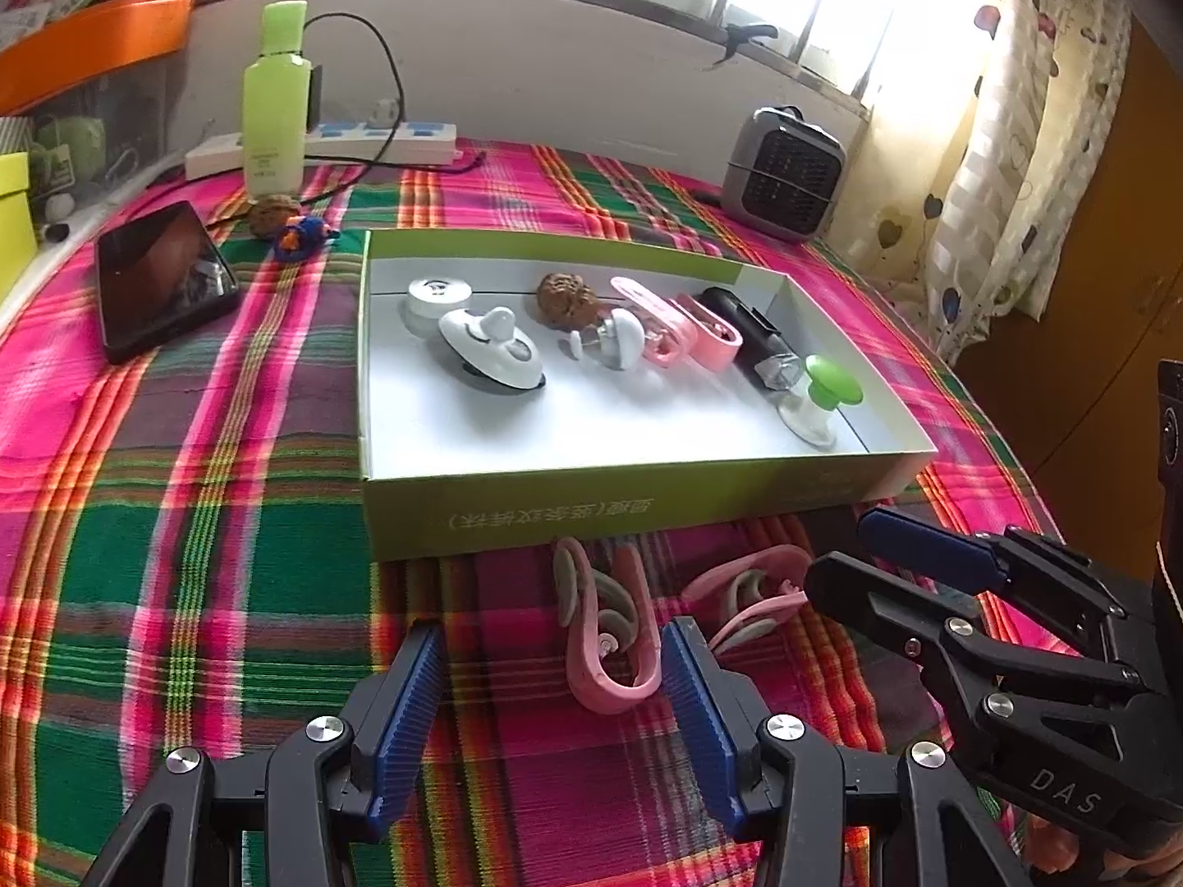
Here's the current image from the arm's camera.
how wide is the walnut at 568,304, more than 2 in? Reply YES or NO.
NO.
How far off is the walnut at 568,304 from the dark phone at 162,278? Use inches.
Around 8.3 in.
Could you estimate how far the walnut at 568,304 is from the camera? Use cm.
Around 20.8 cm.
